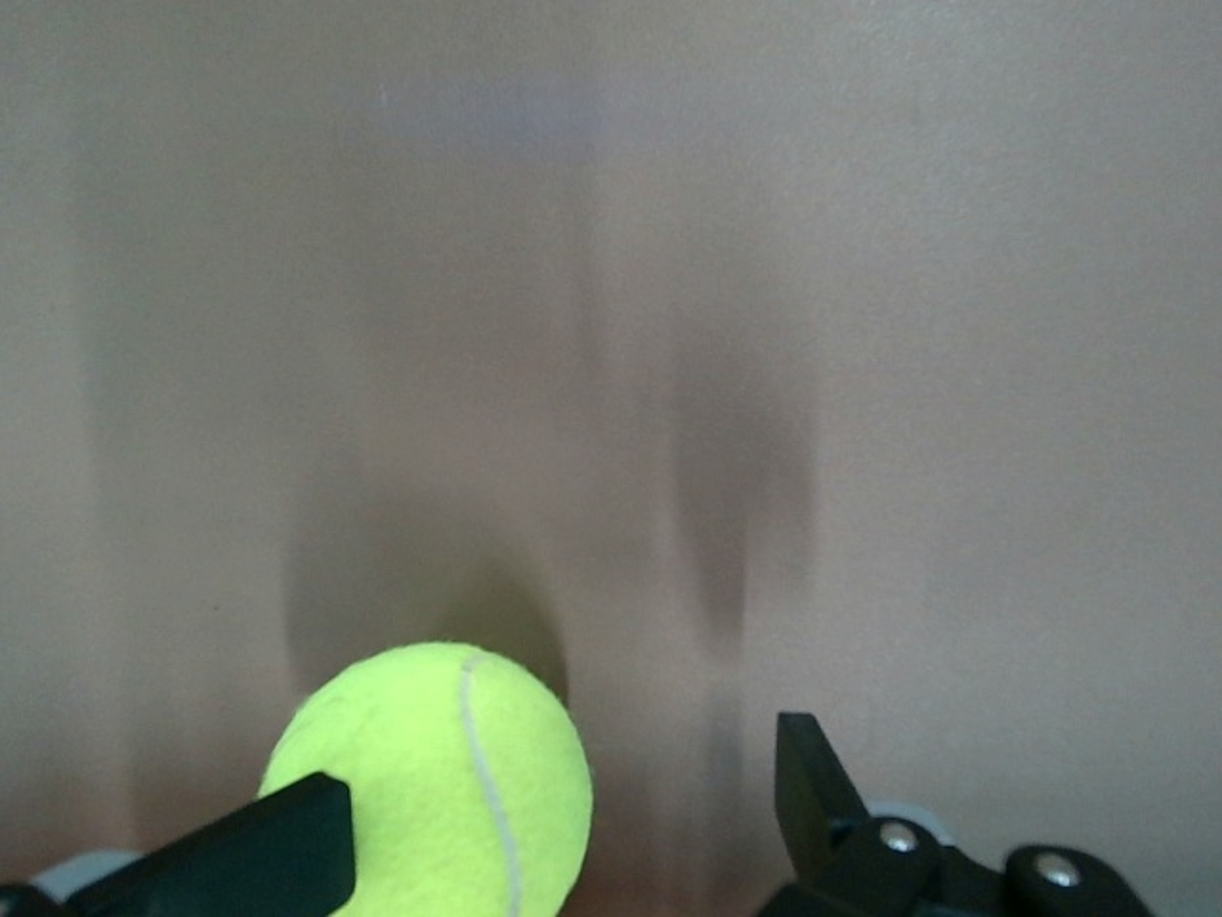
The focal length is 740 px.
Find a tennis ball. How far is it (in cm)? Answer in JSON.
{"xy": [451, 746], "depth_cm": 13.1}
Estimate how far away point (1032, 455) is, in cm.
15.5
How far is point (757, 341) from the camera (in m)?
0.155
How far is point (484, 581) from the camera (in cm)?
16.7
